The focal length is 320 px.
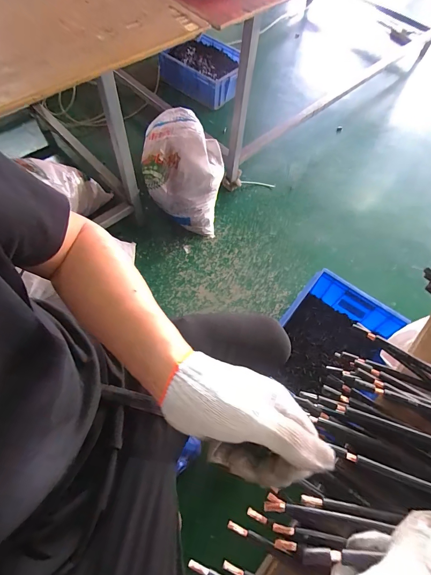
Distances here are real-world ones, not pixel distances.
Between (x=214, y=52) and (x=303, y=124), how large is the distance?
819mm

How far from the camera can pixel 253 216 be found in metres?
1.479

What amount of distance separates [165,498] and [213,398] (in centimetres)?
31.8

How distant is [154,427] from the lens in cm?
49.9

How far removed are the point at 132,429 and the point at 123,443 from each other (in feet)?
0.073

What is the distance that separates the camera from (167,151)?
1.360 metres

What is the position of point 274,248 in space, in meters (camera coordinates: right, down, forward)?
(0.254, -0.172, 1.392)

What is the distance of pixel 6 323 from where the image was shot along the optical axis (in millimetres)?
290

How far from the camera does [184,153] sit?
4.393ft

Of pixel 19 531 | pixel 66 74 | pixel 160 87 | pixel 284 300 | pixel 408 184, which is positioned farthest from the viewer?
pixel 160 87

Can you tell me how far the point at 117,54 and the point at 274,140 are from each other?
43.80 inches

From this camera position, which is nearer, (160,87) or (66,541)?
(66,541)

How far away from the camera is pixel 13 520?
0.339m

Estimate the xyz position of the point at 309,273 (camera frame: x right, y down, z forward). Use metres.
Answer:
(0.386, -0.060, 1.331)

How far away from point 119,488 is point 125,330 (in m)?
0.293

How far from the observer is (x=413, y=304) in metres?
1.402

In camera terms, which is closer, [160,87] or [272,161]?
[272,161]

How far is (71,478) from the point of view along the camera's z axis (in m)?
0.454

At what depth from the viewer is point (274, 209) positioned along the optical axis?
4.897 feet

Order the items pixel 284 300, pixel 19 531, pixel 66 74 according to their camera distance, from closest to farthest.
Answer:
pixel 19 531 < pixel 66 74 < pixel 284 300

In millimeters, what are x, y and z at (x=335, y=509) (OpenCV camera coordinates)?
(108, 200, 295)

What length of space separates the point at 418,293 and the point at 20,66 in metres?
1.561

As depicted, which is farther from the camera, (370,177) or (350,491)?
(370,177)
